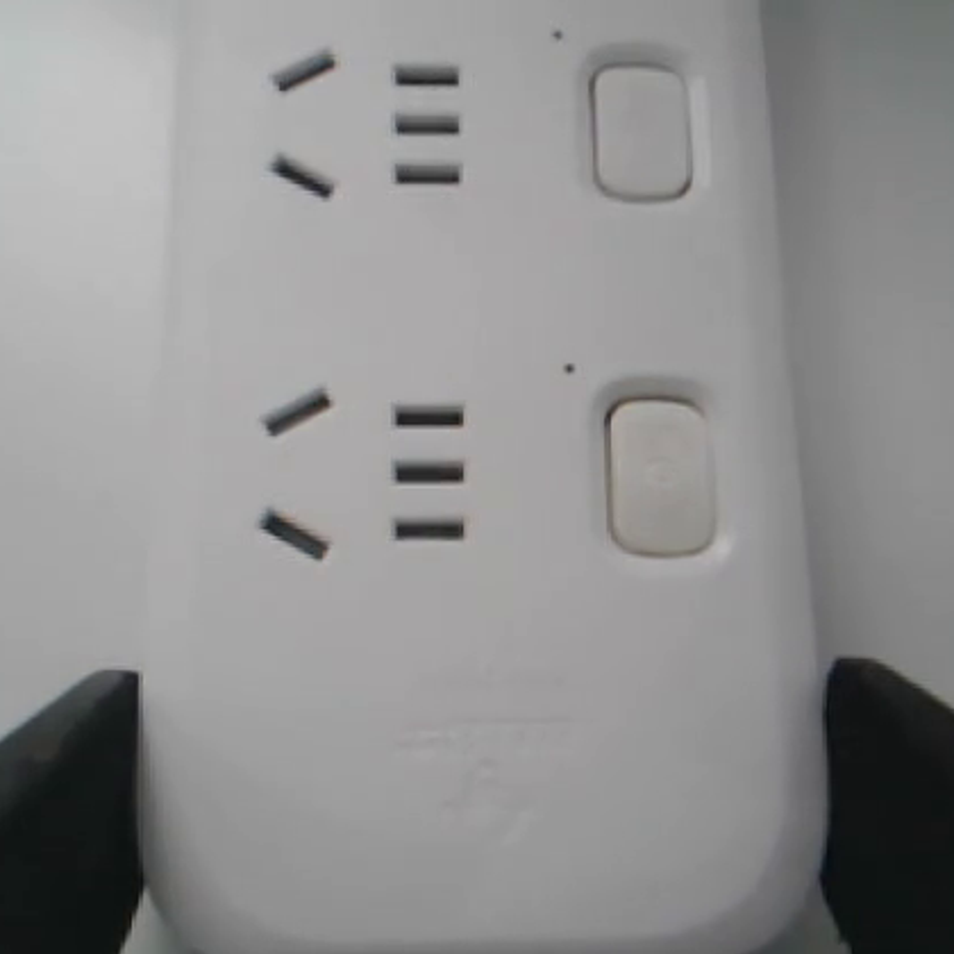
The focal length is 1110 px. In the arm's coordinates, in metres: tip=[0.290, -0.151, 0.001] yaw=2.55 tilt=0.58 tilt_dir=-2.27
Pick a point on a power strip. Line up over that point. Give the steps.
Power strip: pixel (478, 684)
Where the gripper would land: (488, 792)
Offset right in the image ~ -0.002 m
Offset up in the image ~ 0.011 m
Image right, in the arm's axes = (cos(yaw), sin(yaw)) = (cos(2.55), sin(2.55)) = (-0.830, 0.558)
Image up, in the arm's axes = (-sin(yaw), cos(yaw)) = (-0.558, -0.830)
Move = offset right * image right + offset up * image up = -0.002 * (-0.830, 0.558) + 0.011 * (-0.558, -0.830) = (-0.004, -0.010) m
New position = tip + move = (0.290, -0.151) + (-0.004, -0.010) = (0.286, -0.161) m
Distance to move = sqrt((-0.004)**2 + (-0.010)**2) = 0.011 m
Lined up before moving (within 0.02 m)? 0.011 < 0.02, so yes
